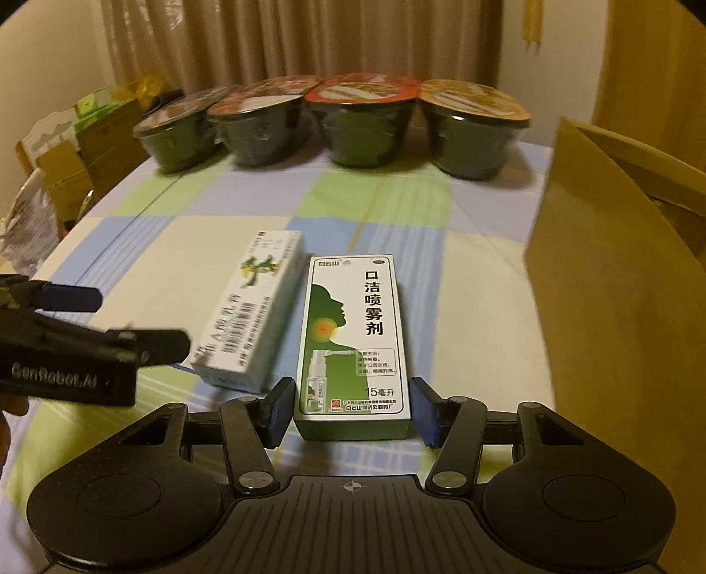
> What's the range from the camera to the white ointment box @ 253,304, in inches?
It's about 7.9 inches away.
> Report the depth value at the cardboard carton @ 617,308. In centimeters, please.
Maybe 11.0 centimeters.
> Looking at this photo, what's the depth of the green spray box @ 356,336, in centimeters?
It's 15.6 centimeters away.
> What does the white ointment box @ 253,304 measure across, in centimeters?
Approximately 4.7 centimeters.
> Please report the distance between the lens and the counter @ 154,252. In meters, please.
The depth is 0.290 meters.
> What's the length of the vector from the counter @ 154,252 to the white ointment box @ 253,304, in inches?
Around 6.8 inches, point to point.
